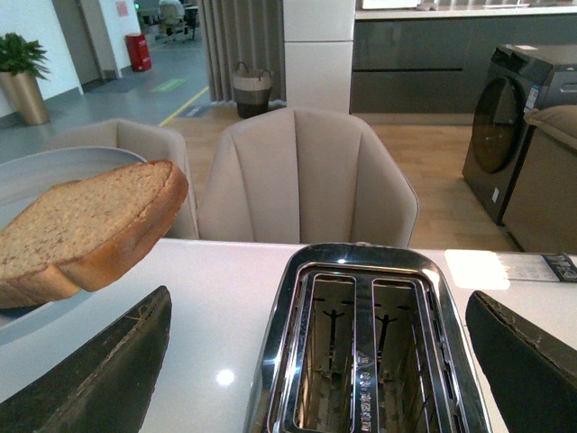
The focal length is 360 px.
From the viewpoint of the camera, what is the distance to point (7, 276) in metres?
0.18

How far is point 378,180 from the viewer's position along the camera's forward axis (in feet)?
2.74

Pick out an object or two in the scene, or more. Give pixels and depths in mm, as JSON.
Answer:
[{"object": "chrome-topped toaster", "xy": [360, 262], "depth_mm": 345}]

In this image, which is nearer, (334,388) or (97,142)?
(334,388)

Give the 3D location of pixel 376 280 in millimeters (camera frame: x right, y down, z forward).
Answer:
(80, 55, 329)

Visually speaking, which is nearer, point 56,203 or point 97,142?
point 56,203

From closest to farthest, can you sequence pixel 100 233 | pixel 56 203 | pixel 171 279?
pixel 100 233 → pixel 56 203 → pixel 171 279

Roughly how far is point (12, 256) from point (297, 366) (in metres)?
0.19

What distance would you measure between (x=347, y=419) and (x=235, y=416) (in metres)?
0.25

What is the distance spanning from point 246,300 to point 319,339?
22.4 cm

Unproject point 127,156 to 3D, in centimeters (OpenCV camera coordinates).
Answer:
(-13.8, -5.5, 30.6)

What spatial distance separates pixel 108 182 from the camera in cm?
24.2

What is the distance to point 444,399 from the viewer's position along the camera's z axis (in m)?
0.23

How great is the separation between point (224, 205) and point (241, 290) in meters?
0.26

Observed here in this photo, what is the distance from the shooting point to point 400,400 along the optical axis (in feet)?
1.16

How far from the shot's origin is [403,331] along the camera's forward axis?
34.8cm

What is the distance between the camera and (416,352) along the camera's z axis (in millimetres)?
297

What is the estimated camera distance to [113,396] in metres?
0.07
